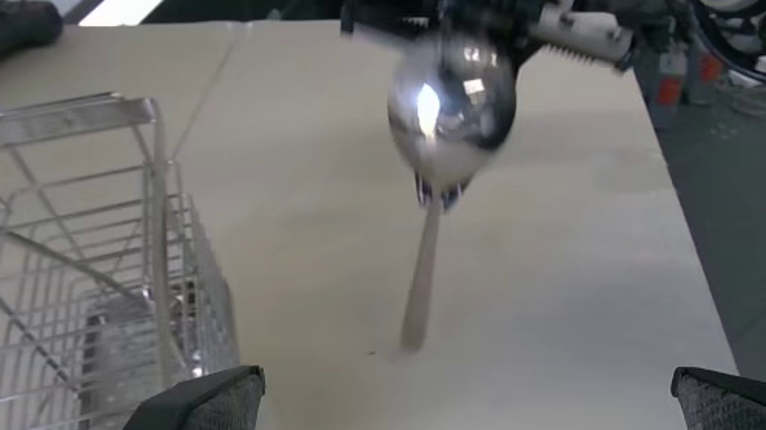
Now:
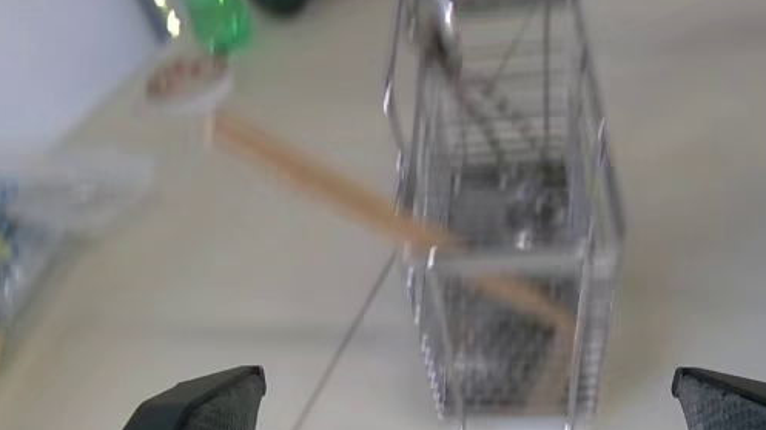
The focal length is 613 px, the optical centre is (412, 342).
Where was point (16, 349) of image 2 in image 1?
out of view
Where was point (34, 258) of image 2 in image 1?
out of view
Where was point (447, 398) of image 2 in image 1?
out of view
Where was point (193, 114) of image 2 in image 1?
out of view
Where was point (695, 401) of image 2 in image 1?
on the gripper
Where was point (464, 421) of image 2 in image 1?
out of view
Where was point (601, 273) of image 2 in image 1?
out of view
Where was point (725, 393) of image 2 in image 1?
on the gripper
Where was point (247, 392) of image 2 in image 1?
on the gripper
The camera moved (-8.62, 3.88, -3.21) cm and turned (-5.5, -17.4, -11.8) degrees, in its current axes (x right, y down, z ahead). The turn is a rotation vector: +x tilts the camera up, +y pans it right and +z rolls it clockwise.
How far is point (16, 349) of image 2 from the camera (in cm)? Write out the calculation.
Match in image 1: out of view, so can't triangulate
Estimated depth ≈ 42.2 cm
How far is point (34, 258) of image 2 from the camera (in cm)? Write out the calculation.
Match in image 1: out of view, so can't triangulate
Estimated depth ≈ 42.7 cm
